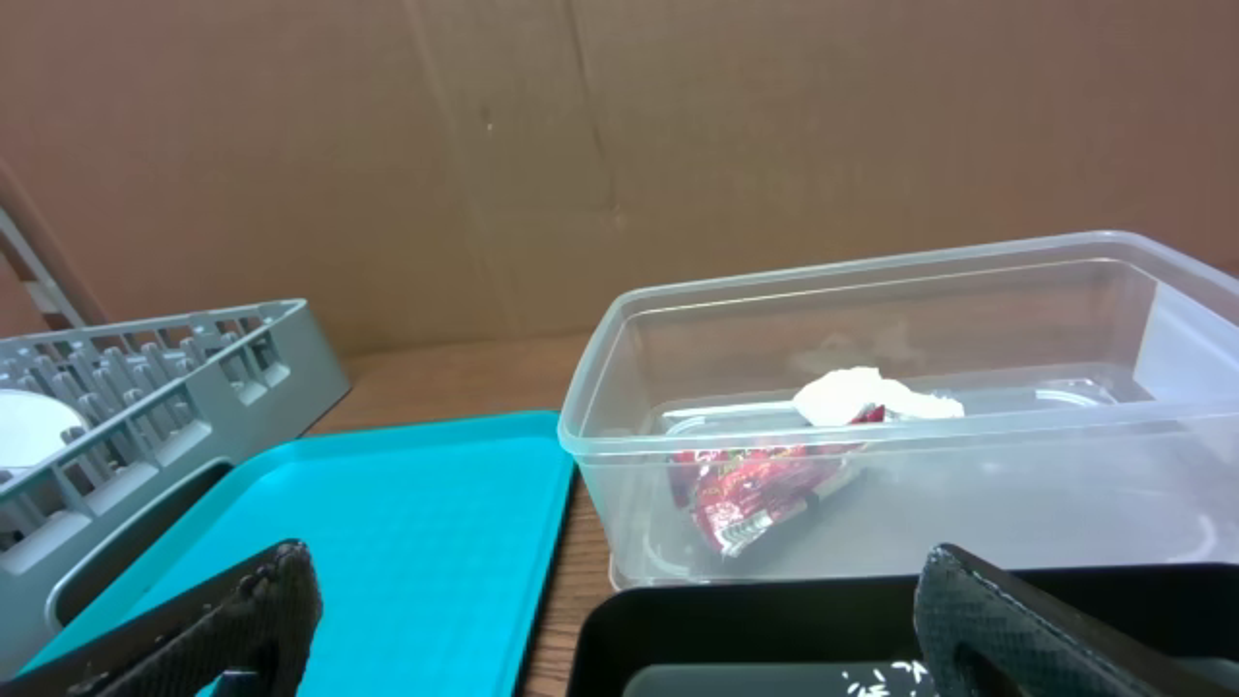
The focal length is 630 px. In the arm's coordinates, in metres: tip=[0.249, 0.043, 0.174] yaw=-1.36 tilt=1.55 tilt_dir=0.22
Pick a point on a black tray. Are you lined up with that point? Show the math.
Black tray: pixel (699, 639)
Where the gripper would land, going straight down: below the image
Offset right in the image ≈ 0.003 m
Offset up in the image ≈ 0.128 m
Image right, in the arm's axes = (cos(yaw), sin(yaw)) = (cos(-1.36), sin(-1.36)) = (0.209, -0.978)
Image up, in the arm's axes = (-sin(yaw), cos(yaw)) = (0.978, 0.209)
Move = offset right × image right + offset up × image up = 0.003 × (0.209, -0.978) + 0.128 × (0.978, 0.209) = (0.126, 0.024) m
Target = tip + move = (0.249, 0.043) + (0.126, 0.024) = (0.375, 0.067) m
Length of the move = √(0.126² + 0.024²) = 0.128 m
Lined up (within 0.02 m)? 0.128 ≥ 0.02, so no
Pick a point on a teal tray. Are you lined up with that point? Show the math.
Teal tray: pixel (423, 506)
Where the gripper would land, going straight down: below the image
Offset right in the image ≈ -0.180 m
Offset up in the image ≈ 0.278 m
Image right, in the arm's axes = (cos(yaw), sin(yaw)) = (cos(-1.36), sin(-1.36)) = (0.209, -0.978)
Image up, in the arm's axes = (-sin(yaw), cos(yaw)) = (0.978, 0.209)
Move = offset right × image right + offset up × image up = -0.180 × (0.209, -0.978) + 0.278 × (0.978, 0.209) = (0.234, 0.234) m
Target = tip + move = (0.249, 0.043) + (0.234, 0.234) = (0.483, 0.277) m
Length of the move = √(0.234² + 0.234²) = 0.331 m
Lined up (within 0.02 m)? 0.331 ≥ 0.02, so no
